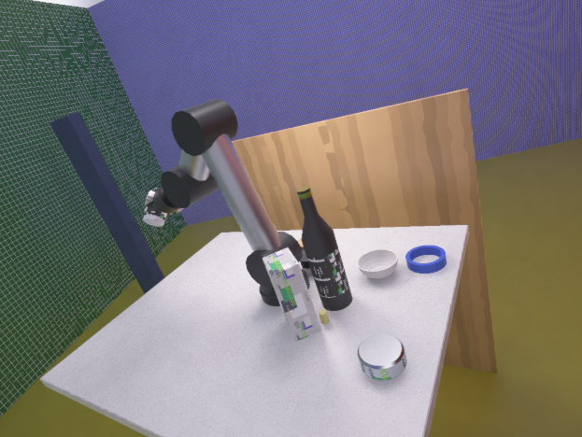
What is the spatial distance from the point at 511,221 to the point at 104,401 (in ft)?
8.323

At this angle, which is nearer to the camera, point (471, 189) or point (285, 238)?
point (285, 238)

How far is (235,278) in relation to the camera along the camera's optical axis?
1126mm

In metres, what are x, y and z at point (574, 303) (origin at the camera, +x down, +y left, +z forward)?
(0.398, -1.319, 1.650)

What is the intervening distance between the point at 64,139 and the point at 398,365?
2.667m

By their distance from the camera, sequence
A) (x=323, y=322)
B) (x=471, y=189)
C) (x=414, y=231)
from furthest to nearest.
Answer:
(x=471, y=189)
(x=414, y=231)
(x=323, y=322)

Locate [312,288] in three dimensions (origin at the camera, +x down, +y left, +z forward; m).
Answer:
(0.189, -0.057, 0.948)

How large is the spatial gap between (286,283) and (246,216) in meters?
0.217

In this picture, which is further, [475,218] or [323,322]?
[475,218]

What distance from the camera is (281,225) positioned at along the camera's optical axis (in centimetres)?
163.7

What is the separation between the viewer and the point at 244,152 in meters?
1.538

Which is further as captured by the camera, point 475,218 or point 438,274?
point 475,218

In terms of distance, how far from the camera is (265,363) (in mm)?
750

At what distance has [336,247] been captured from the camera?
2.615 feet

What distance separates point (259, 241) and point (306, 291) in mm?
199

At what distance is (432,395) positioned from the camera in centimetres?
57.6

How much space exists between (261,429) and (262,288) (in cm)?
39.2

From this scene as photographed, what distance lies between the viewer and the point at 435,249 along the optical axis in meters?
0.909

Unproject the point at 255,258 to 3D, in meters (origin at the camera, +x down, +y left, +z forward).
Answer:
(0.100, 0.089, 0.886)

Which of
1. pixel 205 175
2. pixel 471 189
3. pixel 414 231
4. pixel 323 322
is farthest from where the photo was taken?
pixel 471 189

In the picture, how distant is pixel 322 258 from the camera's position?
78.2 centimetres

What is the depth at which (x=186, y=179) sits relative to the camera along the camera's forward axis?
87.2 centimetres

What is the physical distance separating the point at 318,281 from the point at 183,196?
0.398 meters
